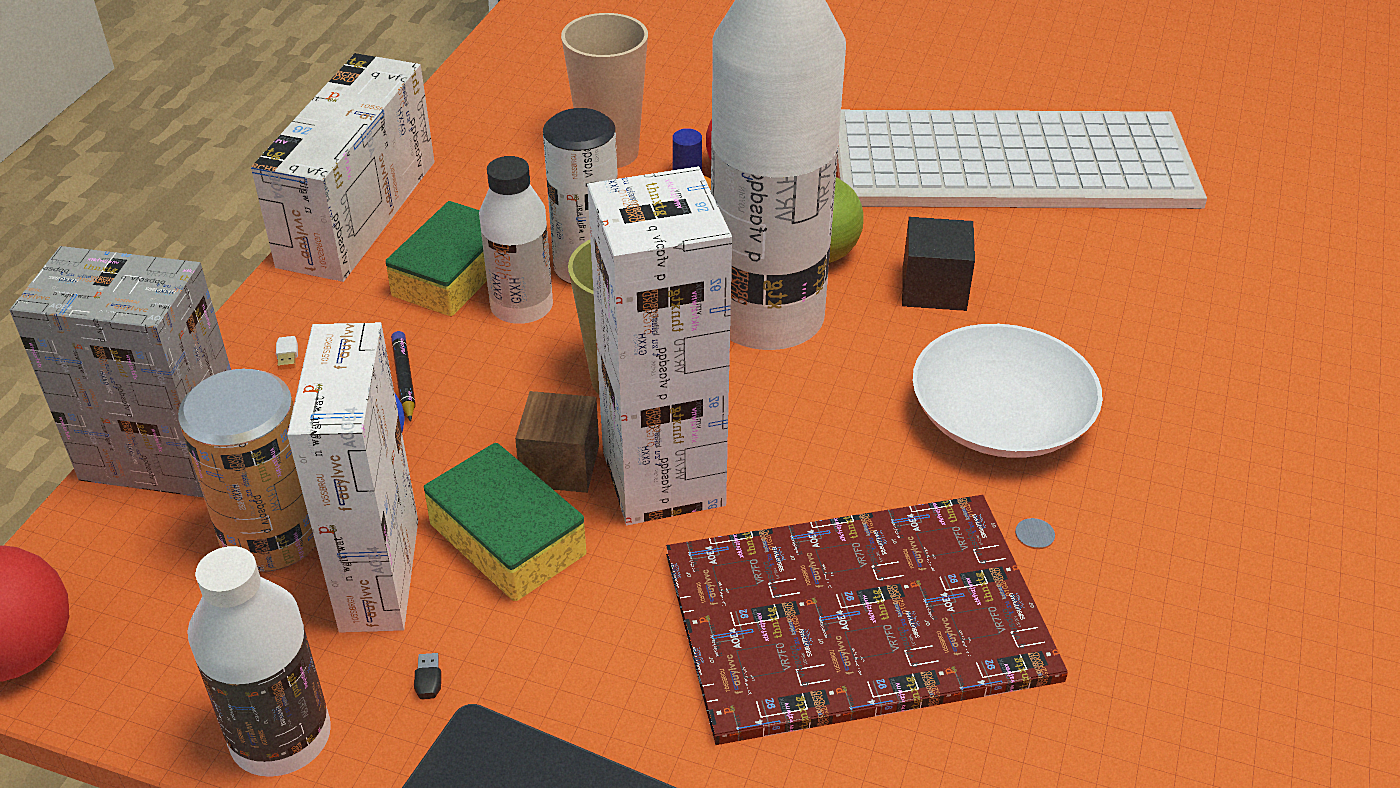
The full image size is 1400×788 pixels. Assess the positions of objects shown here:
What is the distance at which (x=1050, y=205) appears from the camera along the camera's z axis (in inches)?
48.78

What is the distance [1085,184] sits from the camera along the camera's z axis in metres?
1.239

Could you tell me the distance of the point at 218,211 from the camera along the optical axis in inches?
96.86

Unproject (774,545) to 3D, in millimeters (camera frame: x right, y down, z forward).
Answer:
(48, 97, 959)

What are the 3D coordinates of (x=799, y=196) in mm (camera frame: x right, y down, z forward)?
(68, -135, 1020)

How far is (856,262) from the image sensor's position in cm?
118.9

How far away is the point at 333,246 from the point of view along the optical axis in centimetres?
114.5

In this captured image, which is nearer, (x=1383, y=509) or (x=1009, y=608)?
(x=1009, y=608)

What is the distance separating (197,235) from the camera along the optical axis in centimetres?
241.3

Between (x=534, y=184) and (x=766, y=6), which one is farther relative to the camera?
(x=534, y=184)

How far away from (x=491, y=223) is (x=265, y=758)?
416 millimetres

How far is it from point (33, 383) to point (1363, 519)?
5.985 ft

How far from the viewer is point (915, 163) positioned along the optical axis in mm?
1265

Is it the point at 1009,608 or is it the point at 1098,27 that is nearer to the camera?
the point at 1009,608

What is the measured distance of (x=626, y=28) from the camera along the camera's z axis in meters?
1.248

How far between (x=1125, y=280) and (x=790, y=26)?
386mm

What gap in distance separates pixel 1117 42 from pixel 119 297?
3.157 ft
